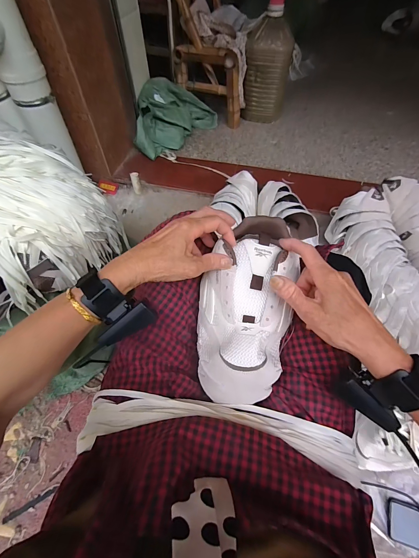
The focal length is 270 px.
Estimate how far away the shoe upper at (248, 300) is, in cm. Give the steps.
Endpoints: (261, 216), (227, 403)
Actual size ≈ 26.0 cm
Apparent size = √((261 − 227)² + (403 − 216)²) = 190 px
Depth = focal length × actual size / apparent size = 270 × 26.0 / 190 = 36.9 cm
